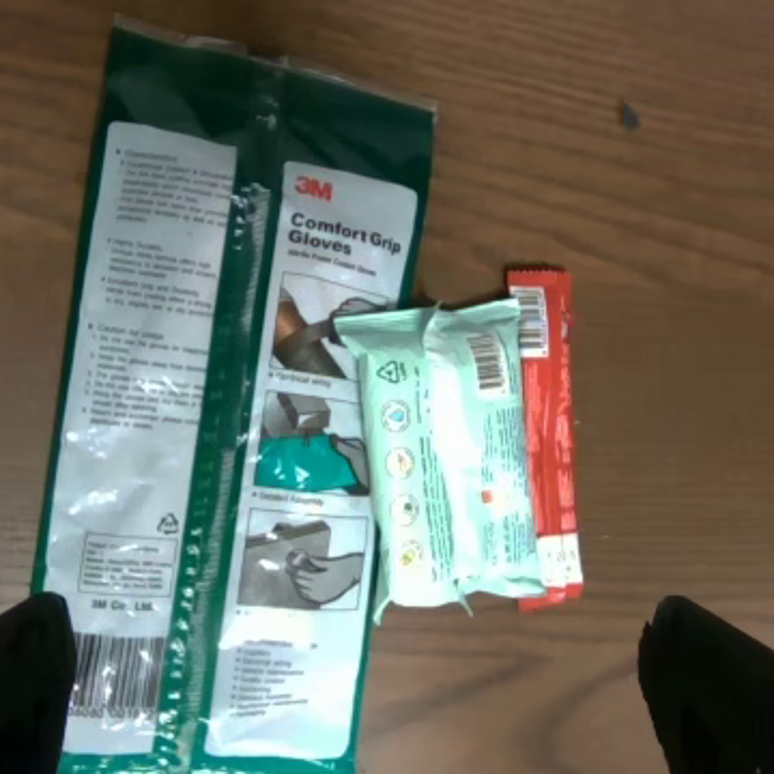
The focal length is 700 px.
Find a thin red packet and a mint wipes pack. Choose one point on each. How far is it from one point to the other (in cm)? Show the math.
Thin red packet: at (547, 431), depth ≈ 31.6 cm
Mint wipes pack: at (456, 450), depth ≈ 28.9 cm
Difference in the image plane ≈ 4.5 cm
Depth difference = 31.6 - 28.9 = 2.7 cm
Distance = sqrt(difference in the image plane^2 + depth difference^2) = sqrt(4.5^2 + 2.7^2) = 5.2 cm
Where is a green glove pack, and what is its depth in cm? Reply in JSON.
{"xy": [233, 388], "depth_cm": 27.5}
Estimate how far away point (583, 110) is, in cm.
33.4
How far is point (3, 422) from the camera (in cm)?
26.4
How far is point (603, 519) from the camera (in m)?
0.338
